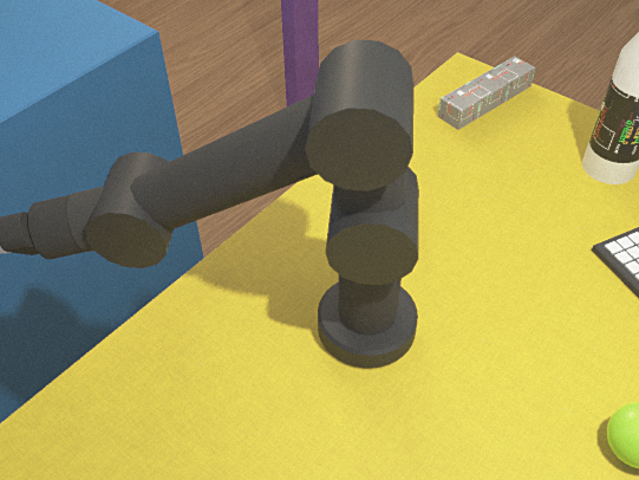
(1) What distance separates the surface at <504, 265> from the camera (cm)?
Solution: Approx. 95.6 cm.
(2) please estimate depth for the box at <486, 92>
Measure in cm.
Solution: Approx. 114.9 cm.
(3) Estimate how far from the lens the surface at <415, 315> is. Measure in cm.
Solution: Approx. 85.9 cm.
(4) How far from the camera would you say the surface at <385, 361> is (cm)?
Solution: Approx. 84.0 cm.
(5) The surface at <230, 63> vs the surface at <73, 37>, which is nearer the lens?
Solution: The surface at <73, 37>.
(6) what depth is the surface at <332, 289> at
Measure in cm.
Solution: Approx. 88.7 cm.
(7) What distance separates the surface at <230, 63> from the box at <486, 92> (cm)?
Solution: Approx. 184.8 cm.
